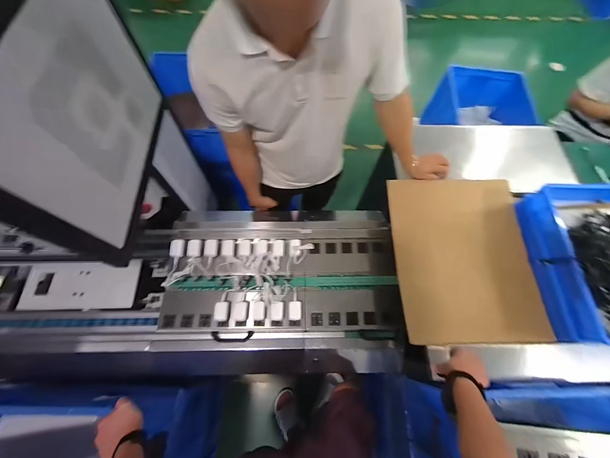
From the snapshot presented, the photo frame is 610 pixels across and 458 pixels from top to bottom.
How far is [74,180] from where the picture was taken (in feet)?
1.916

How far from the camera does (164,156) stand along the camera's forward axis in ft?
3.106

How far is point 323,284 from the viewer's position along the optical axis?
3.088 ft

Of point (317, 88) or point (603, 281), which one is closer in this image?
point (317, 88)

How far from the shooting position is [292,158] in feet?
2.520

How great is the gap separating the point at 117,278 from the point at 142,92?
699mm

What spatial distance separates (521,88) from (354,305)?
156.8 cm

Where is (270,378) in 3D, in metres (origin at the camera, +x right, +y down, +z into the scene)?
(-0.179, 0.766, 1.358)

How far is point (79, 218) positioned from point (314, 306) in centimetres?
69.1

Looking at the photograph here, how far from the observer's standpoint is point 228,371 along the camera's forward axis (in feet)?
3.787

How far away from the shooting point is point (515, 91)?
1.480 metres

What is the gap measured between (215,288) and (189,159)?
60.1cm

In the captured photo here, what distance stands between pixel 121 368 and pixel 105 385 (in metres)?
0.131

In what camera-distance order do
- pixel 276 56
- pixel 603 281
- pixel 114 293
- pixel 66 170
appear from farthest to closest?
pixel 114 293 > pixel 603 281 > pixel 66 170 > pixel 276 56

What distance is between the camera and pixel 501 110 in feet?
5.060

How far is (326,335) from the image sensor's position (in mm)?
892

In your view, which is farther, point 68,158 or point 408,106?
point 408,106

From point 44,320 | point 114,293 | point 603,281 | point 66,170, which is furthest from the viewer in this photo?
point 114,293

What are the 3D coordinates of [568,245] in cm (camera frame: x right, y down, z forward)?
(69.3, 4.3, 69.8)

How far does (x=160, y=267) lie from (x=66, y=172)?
1.702 feet

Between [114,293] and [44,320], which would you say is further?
[114,293]

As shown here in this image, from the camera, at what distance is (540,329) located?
0.765m

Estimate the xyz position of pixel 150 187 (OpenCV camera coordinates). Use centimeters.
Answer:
(-50.2, -13.4, 86.3)
